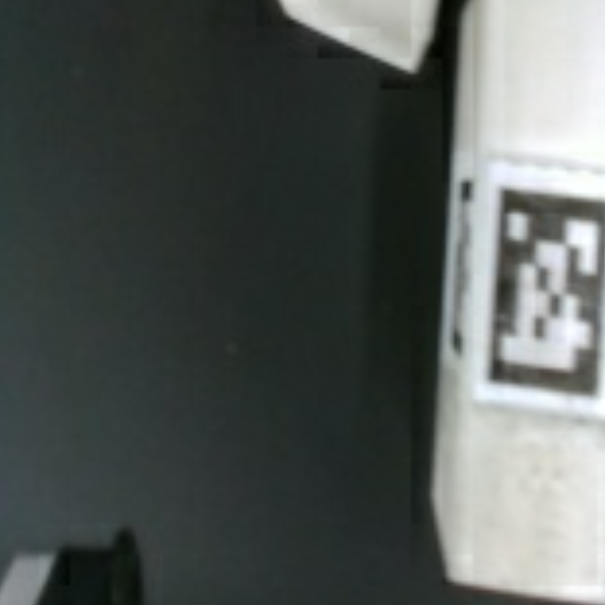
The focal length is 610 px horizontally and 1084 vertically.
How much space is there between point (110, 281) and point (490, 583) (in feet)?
0.296

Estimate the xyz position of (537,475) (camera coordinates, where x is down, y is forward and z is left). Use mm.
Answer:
(17, 106, -42)

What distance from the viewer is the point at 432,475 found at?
0.138 meters

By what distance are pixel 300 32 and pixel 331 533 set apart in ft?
0.211

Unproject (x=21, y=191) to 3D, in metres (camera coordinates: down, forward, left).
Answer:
(-0.014, 0.145, 0.063)

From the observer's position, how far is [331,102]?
5.37 inches

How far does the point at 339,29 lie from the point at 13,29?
0.074 metres

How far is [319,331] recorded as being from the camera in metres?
0.139

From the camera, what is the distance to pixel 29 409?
0.147 metres

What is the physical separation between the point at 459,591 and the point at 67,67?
11.1cm

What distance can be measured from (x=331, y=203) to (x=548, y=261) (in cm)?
5.0

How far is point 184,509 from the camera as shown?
0.475 ft

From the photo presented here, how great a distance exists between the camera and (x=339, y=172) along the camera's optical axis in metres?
0.137

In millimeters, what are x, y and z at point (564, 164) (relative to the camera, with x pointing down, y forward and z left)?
(-13, 103, -45)

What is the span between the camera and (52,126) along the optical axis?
0.143 metres

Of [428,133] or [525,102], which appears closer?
[525,102]

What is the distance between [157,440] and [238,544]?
0.023 metres

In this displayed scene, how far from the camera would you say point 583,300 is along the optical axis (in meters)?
0.104

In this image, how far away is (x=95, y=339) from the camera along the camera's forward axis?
14.5 centimetres
